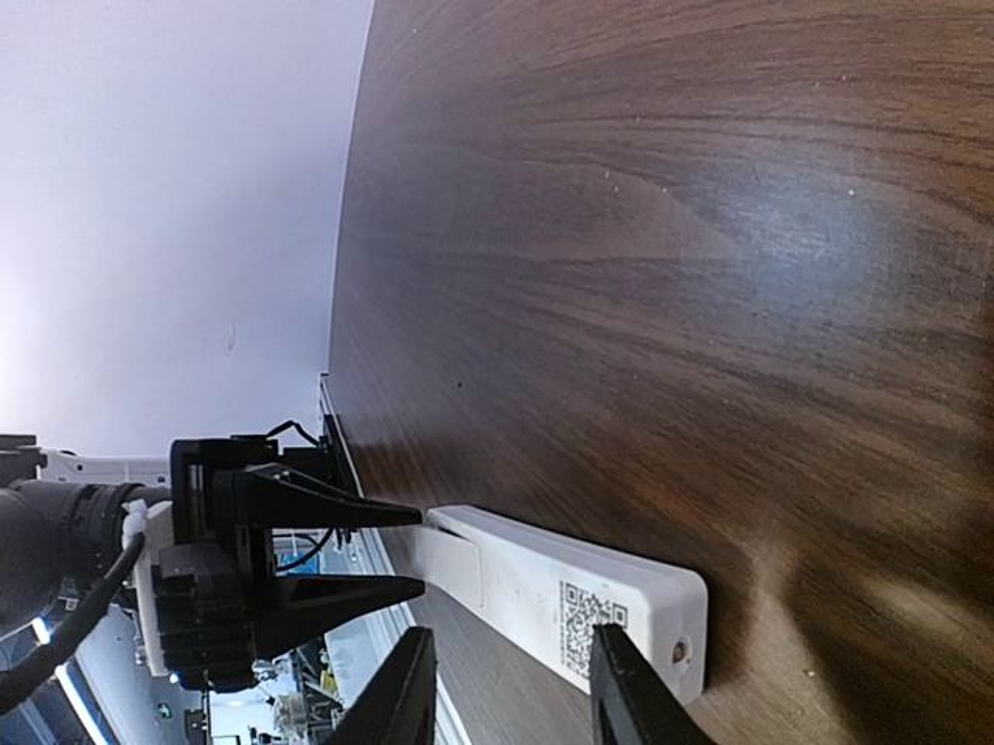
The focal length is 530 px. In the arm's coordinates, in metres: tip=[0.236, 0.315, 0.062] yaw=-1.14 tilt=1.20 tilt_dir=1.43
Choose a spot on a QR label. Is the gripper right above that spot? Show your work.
QR label: pixel (581, 609)
Spot straight below the gripper: (634, 622)
Offset right in the image ≈ -0.019 m
Offset up in the image ≈ -0.002 m
Image right, in the arm's axes = (cos(yaw), sin(yaw)) = (cos(-1.14), sin(-1.14)) = (0.418, -0.909)
Image up, in the arm's axes = (-sin(yaw), cos(yaw)) = (0.909, 0.418)
Move = offset right × image right + offset up × image up = -0.019 × (0.418, -0.909) + (-0.002) × (0.909, 0.418) = (-0.010, 0.016) m
New position = tip + move = (0.236, 0.315) + (-0.010, 0.016) = (0.226, 0.331) m
Length of the move = √((-0.010)² + 0.016²) = 0.019 m
Lined up (within 0.02 m)? 0.019 < 0.02, so yes
